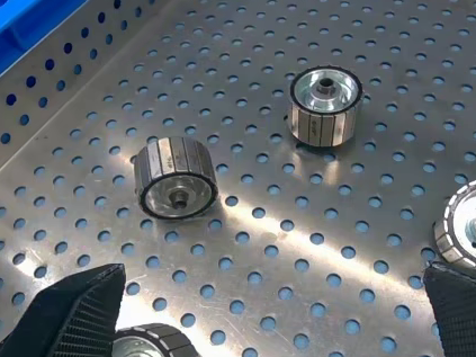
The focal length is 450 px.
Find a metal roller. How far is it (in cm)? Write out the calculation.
Pixel: (325, 92)
Edges: (322, 145), (328, 65)
Size in pixels = sqrt((328 - 322)**2 + (145 - 65)**2) = 80 px
Actual size ~ 4.3 cm
Distance from the camera = focal length * actual size / size in pixels = 450 * 4.3 / 80 = 24.2 cm
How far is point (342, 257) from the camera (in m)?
0.210
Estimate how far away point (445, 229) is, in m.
0.192
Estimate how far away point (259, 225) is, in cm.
22.3
